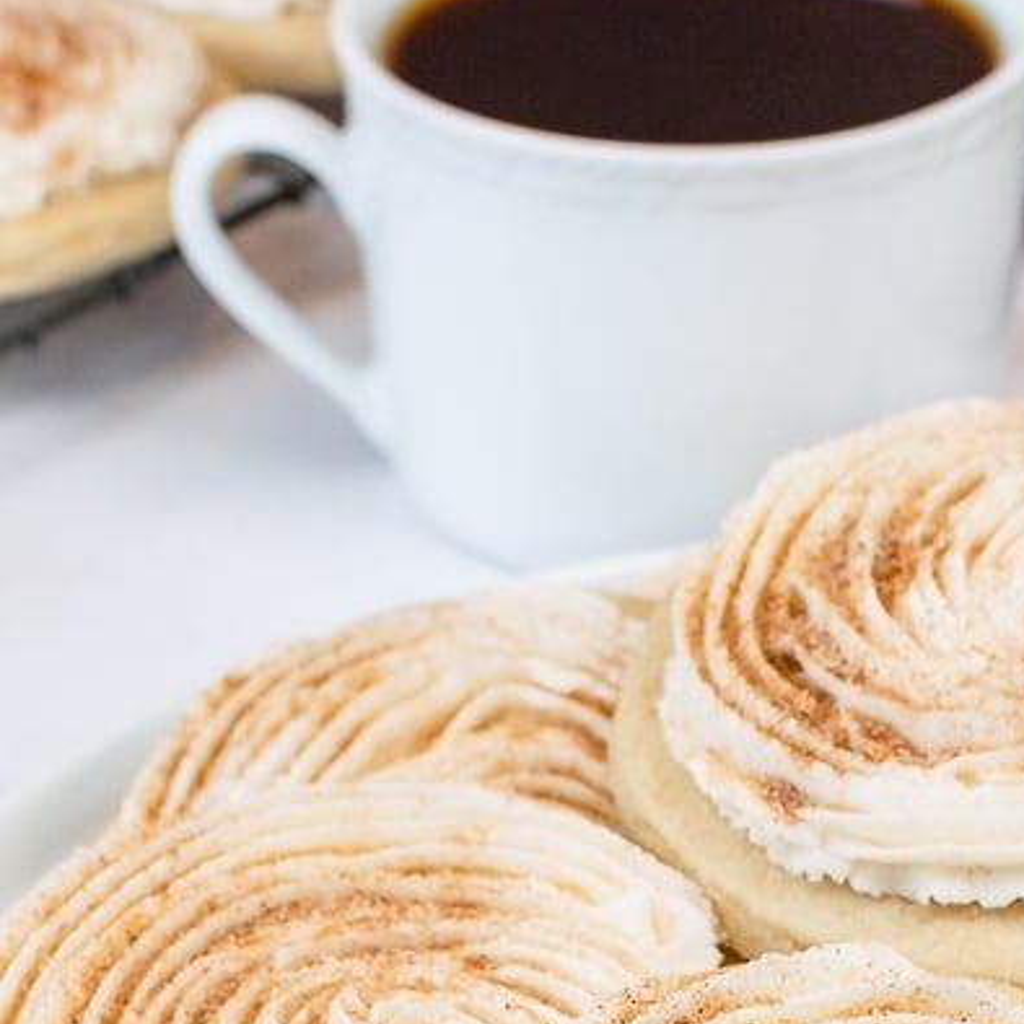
In this image, the depth of the black coffee is roughly 23.6 inches.
